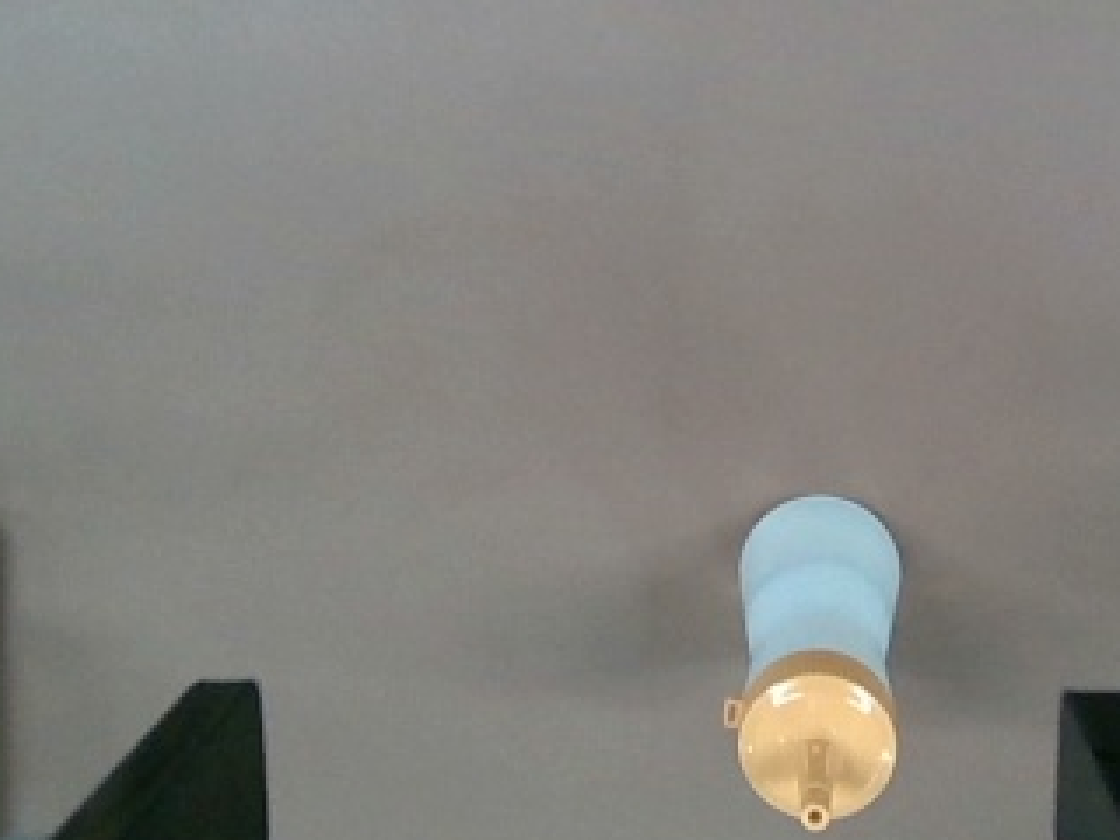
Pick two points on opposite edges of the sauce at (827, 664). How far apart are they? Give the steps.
Physical size ≈ 5.0 cm
Opposite edges: (748, 663), (888, 666)
Size in the image = √((888 − 748)² + (666 − 663)²) = 140 px
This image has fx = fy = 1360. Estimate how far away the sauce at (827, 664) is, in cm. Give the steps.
Distance = focal length × physical size / size in the image = 1360 × 5.0 / 140 = 48.6 cm
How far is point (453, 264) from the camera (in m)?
0.593
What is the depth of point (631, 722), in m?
0.619
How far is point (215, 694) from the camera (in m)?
0.157
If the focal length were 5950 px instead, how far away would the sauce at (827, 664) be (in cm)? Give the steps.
Distance = focal length × physical size / size in the image = 5950 × 5.0 / 140 = 212.5 cm
